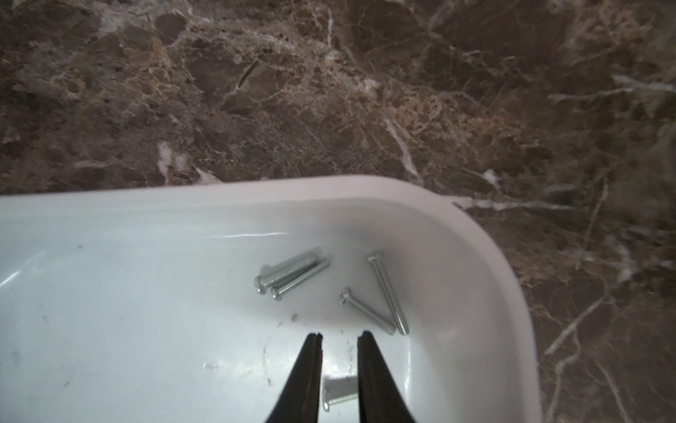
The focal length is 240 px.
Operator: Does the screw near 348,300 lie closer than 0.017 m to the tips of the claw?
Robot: Nope.
